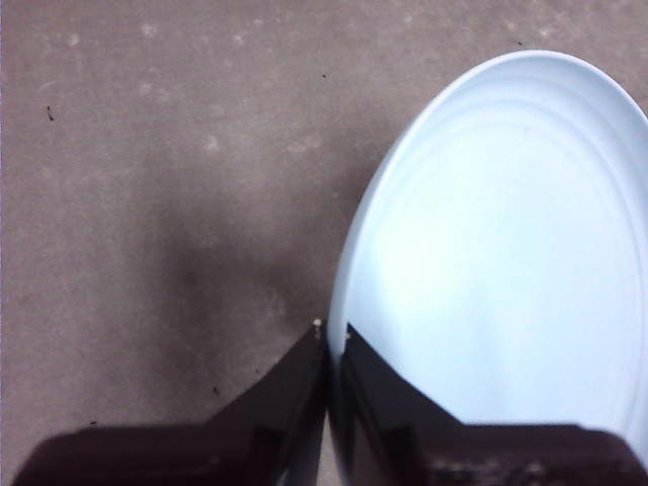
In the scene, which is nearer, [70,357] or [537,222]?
[537,222]

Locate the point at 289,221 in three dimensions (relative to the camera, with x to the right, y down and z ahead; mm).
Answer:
(-34, -18, 366)

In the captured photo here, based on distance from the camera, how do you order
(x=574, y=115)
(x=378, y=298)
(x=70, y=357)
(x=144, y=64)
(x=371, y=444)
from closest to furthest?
(x=371, y=444)
(x=378, y=298)
(x=574, y=115)
(x=70, y=357)
(x=144, y=64)

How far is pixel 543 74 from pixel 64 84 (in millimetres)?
382

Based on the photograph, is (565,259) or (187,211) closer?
(565,259)

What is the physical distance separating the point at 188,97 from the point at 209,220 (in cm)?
12.4

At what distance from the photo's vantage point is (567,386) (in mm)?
199

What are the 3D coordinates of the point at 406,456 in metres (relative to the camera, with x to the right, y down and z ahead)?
(0.009, 0.027, 0.059)

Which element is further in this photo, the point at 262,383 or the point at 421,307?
the point at 421,307

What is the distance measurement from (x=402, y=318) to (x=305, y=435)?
2.86 inches

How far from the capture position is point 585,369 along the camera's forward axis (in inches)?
8.07

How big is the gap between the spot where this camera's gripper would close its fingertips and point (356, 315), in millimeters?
14

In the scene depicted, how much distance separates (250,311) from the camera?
0.33 metres

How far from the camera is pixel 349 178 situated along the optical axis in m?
0.39

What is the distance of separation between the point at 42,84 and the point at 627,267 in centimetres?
44.3

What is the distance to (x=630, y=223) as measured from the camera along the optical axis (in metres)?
0.21

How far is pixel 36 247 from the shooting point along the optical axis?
32.7cm

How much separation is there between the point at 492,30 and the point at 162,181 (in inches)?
15.18

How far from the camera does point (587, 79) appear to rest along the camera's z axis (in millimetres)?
181

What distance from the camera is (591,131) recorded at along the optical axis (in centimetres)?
19.6

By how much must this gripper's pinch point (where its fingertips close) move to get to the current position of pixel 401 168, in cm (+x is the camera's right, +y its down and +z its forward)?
(2.3, -5.2, 1.9)

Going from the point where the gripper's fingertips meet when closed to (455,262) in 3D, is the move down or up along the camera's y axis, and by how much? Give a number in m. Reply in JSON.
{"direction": "up", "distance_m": 0.020}

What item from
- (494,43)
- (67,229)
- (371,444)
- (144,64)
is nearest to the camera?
(371,444)

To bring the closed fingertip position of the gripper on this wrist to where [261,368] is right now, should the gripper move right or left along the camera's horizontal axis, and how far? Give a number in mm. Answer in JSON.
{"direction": "left", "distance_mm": 48}

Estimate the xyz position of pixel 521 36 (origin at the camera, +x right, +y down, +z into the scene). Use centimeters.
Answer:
(20.8, -22.7, 50.7)

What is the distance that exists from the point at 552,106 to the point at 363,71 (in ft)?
0.97

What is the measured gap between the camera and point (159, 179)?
0.36m
